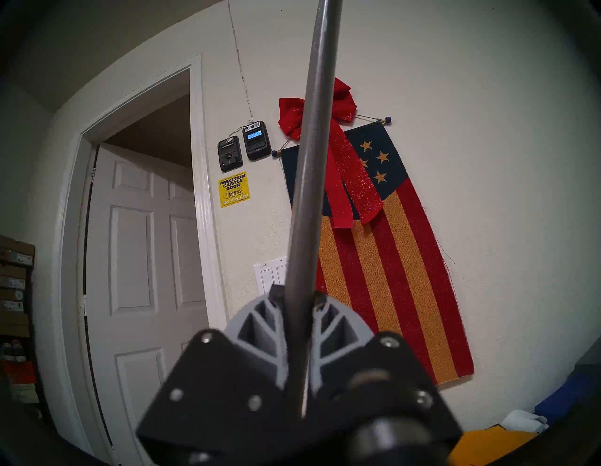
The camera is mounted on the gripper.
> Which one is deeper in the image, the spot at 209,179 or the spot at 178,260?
the spot at 178,260
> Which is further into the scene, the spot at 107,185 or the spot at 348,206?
the spot at 107,185
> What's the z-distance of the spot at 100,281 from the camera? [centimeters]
19 cm
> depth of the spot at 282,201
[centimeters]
19 cm
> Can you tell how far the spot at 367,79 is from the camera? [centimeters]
21 cm
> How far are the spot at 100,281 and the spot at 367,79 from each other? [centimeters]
33 cm
